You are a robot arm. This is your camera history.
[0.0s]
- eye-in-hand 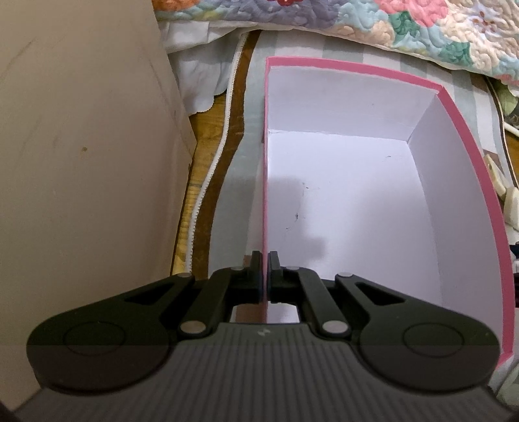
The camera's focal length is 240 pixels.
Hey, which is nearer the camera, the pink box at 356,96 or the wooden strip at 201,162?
The pink box.

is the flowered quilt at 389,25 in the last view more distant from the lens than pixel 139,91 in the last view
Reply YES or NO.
YES.

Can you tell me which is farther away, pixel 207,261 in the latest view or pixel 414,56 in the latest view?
Pixel 414,56 in the latest view.

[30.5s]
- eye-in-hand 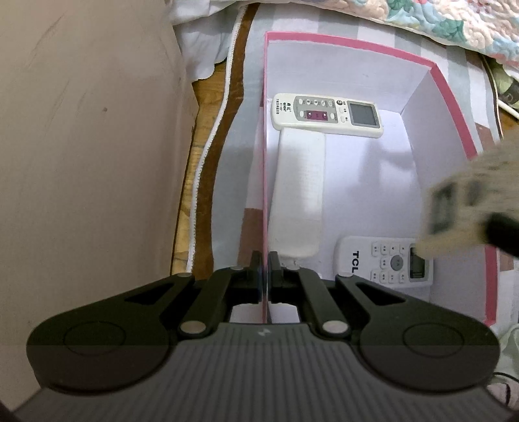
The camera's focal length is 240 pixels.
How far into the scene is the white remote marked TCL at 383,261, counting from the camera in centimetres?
Approx. 22.3 cm.

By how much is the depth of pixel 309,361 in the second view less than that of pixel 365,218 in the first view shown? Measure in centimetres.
19.9 cm.

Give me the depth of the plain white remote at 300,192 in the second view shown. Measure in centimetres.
Approx. 24.4 cm.

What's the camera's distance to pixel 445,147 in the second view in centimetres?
Approx. 21.1 cm.

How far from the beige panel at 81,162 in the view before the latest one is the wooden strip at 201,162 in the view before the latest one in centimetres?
Approx. 18.9 cm.

